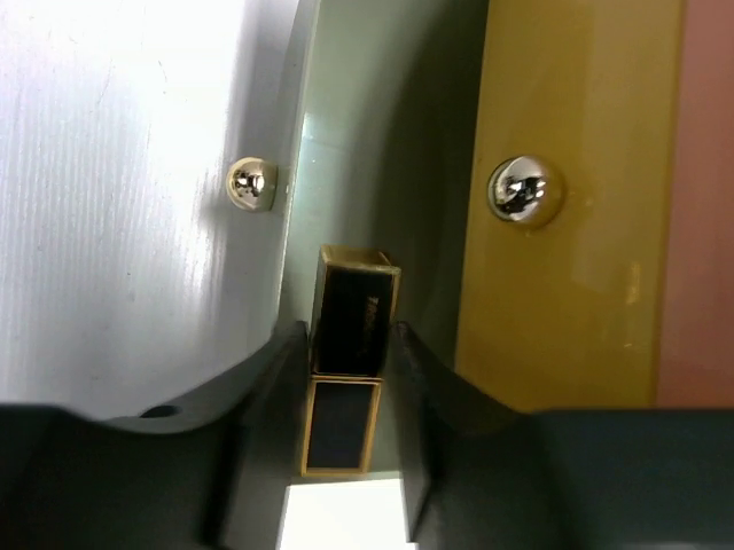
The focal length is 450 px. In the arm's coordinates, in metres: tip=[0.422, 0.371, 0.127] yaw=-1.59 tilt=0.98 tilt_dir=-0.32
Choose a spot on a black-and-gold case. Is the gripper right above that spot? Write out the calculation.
Black-and-gold case: pixel (349, 344)
Spot straight below the gripper: (348, 331)
Gap right in the picture ≈ -0.004 m
Gap up in the picture ≈ -0.002 m
Picture right, in the arm's axes = (cos(yaw), sin(yaw)) = (cos(-1.59), sin(-1.59)) = (-0.019, -1.000)
Picture up, in the arm's axes = (-sin(yaw), cos(yaw)) = (1.000, -0.019)
Move = gap right × picture right + gap up × picture up = -0.004 × (-0.019, -1.000) + (-0.002) × (1.000, -0.019) = (-0.002, 0.004) m
Target = tip + move = (0.422, 0.371) + (-0.002, 0.004) = (0.420, 0.375) m
Distance to move = √((-0.002)² + 0.004²) = 0.004 m
Lined up (within 0.02 m)? 0.004 < 0.02, so yes
